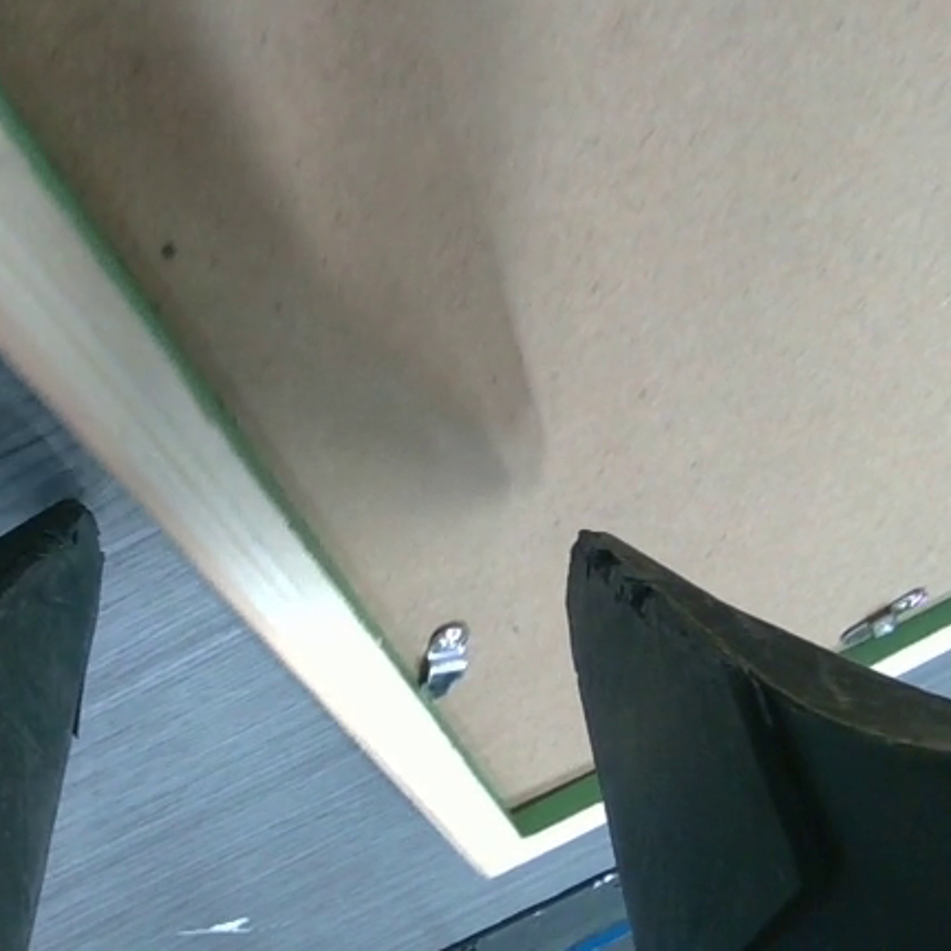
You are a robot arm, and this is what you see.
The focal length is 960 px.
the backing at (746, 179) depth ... 14.2 centimetres
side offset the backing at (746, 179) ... right: 6.2 centimetres
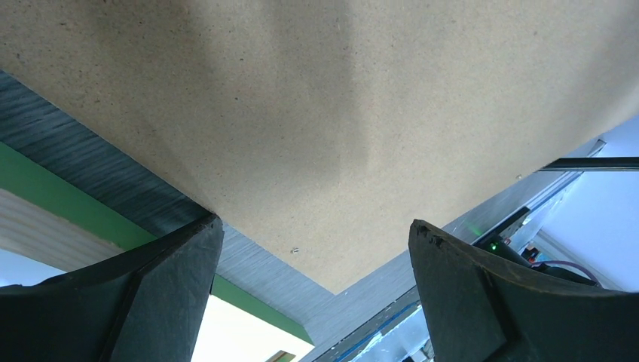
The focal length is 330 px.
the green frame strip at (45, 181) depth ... 9.5 centimetres
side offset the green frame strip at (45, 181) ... left: 7.8 centimetres
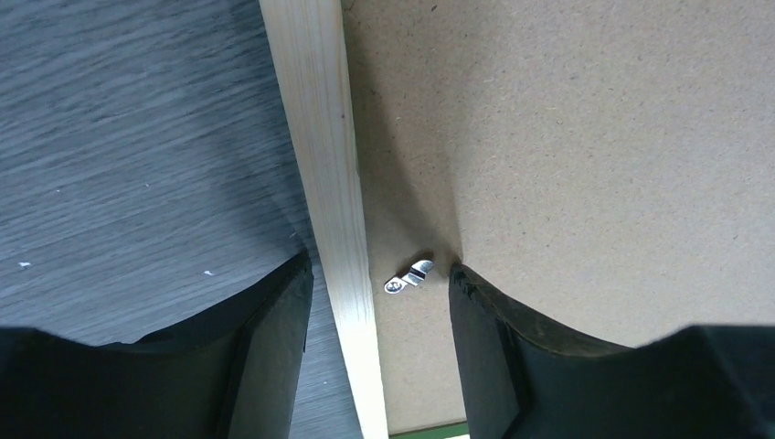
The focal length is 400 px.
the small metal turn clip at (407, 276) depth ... 15.7 centimetres
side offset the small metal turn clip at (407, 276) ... right: 1.1 centimetres
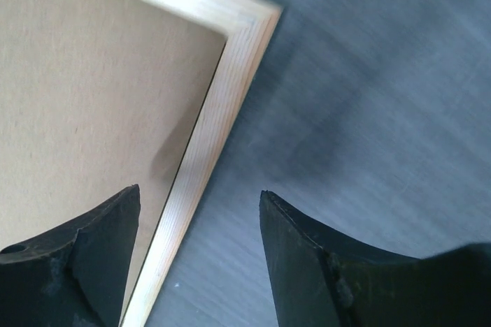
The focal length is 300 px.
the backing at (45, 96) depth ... 17.1 centimetres
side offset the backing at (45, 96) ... left: 8.7 centimetres
